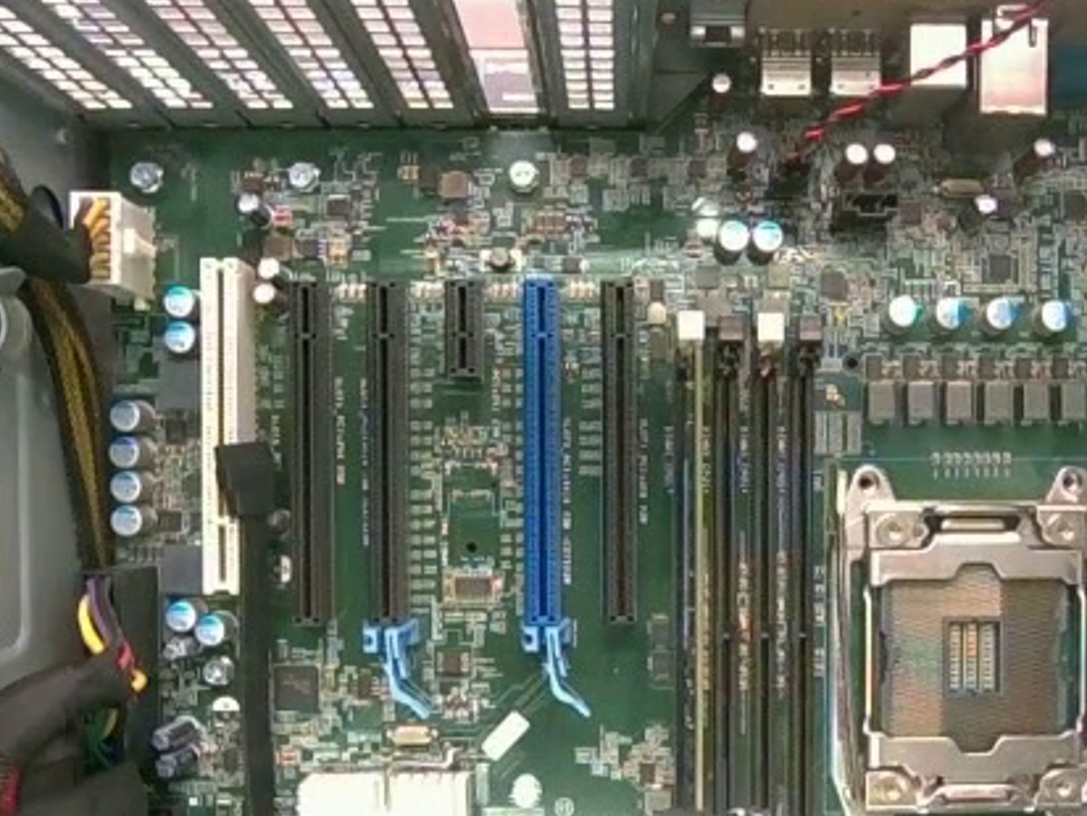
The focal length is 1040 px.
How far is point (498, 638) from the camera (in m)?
0.279
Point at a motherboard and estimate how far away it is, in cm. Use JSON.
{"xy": [714, 443], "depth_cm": 27.8}
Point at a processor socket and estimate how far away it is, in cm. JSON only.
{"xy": [972, 627], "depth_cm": 28.0}
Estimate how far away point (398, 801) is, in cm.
27.1
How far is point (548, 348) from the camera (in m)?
0.272
